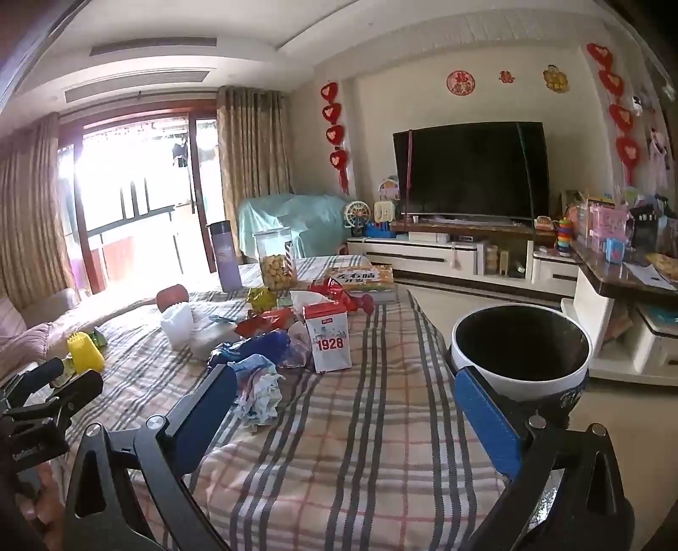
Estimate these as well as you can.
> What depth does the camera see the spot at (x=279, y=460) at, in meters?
Approx. 0.195 m
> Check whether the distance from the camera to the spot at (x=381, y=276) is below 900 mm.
Yes
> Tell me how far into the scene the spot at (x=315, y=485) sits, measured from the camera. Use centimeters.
Approx. 17.0 cm
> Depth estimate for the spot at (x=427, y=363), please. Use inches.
Approx. 11.5 in
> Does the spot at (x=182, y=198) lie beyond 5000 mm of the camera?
No
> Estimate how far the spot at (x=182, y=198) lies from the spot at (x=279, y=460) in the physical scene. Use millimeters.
Approx. 4088 mm
